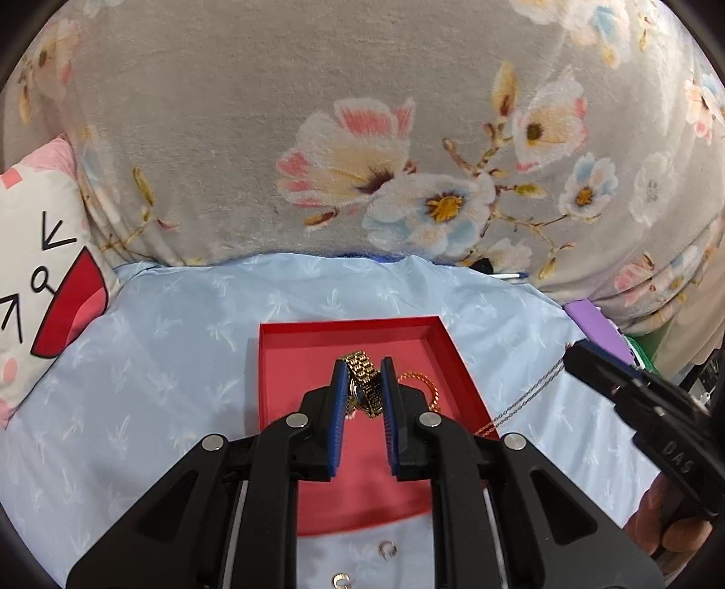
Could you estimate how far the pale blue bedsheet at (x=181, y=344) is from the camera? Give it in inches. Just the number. 12.1
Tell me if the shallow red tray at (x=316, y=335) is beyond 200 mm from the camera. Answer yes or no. yes
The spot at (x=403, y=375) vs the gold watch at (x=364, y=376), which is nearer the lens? gold watch at (x=364, y=376)
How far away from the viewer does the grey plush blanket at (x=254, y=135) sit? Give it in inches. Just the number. 11.6
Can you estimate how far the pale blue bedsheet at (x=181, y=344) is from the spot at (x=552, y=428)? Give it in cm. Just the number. 54.0
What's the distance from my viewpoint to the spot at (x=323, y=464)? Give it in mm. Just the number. 65
